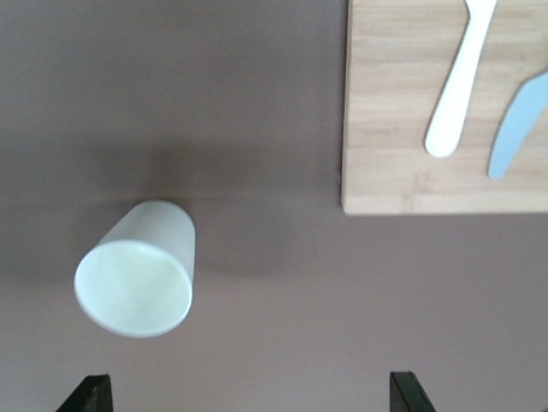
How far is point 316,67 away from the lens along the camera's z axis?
32.5cm

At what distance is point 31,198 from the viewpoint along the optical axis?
1.215 feet

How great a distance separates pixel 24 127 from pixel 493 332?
16.90 inches

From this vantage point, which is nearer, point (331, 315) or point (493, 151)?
point (493, 151)

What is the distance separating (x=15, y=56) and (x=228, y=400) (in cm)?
35.4

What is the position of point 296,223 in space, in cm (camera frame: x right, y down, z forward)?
(1.8, 1.4, 38.0)

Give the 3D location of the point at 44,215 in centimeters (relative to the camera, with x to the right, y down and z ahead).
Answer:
(-18.3, 0.7, 37.8)

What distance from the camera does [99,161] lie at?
0.357m

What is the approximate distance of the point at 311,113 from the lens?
339mm

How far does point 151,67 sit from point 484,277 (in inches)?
12.48

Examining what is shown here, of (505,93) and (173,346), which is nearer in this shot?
(505,93)

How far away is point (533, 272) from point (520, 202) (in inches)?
3.12

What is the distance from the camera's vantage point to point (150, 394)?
0.464m

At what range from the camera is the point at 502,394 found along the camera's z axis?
46.2cm

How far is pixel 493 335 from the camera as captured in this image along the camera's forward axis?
0.429 m

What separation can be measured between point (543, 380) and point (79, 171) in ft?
1.535

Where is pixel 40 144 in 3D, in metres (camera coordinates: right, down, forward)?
(-0.173, -0.046, 0.351)

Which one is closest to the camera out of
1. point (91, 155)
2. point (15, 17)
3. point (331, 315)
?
point (15, 17)

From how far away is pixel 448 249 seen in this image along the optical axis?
38.9 centimetres

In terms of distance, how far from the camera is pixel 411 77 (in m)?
0.316

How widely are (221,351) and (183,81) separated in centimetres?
24.9

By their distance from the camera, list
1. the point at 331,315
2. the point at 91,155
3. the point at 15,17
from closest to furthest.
the point at 15,17
the point at 91,155
the point at 331,315

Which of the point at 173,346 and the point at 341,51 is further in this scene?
the point at 173,346
